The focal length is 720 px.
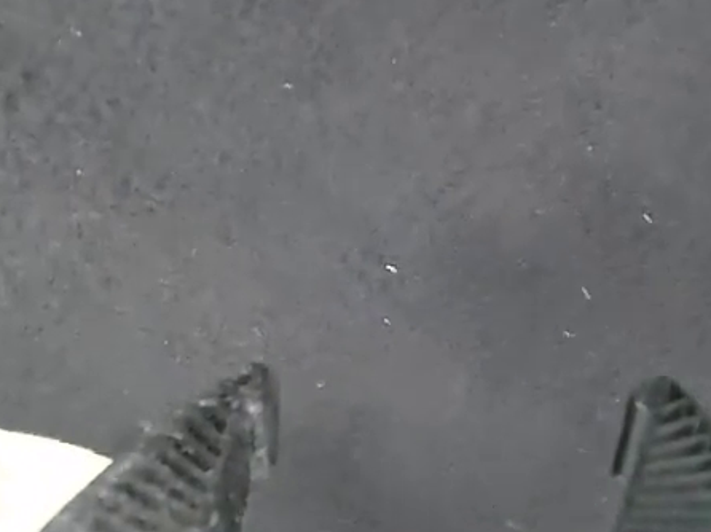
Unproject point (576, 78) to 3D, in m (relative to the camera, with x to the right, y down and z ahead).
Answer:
(0.048, -0.041, 0.161)

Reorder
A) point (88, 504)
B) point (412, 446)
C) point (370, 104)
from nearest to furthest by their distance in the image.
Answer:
point (88, 504)
point (370, 104)
point (412, 446)

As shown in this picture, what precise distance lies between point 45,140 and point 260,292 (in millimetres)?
60

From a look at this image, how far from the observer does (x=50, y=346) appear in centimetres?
18.1

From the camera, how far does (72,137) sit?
6.33 inches

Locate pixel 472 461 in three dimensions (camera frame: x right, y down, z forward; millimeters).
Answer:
(32, 54, 200)

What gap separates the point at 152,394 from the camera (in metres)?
0.188

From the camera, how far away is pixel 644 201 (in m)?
0.173

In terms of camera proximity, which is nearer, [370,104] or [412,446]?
[370,104]

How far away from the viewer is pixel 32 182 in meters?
0.164

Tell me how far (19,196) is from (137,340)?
1.74 inches

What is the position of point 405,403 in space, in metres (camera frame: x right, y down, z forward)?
(0.013, 0.037, 0.193)

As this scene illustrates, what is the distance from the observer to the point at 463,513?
207mm

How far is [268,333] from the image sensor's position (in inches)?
7.18

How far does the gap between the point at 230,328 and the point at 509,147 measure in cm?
8.0

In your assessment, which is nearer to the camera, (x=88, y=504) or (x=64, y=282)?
(x=88, y=504)

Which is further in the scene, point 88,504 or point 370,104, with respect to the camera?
point 370,104

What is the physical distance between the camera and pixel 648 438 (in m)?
0.103

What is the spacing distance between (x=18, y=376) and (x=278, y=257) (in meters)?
0.075

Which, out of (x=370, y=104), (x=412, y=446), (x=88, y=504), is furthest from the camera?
(x=412, y=446)

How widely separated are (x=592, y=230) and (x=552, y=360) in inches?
1.41

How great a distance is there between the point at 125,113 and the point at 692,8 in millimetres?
123

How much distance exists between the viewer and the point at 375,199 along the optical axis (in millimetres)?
171
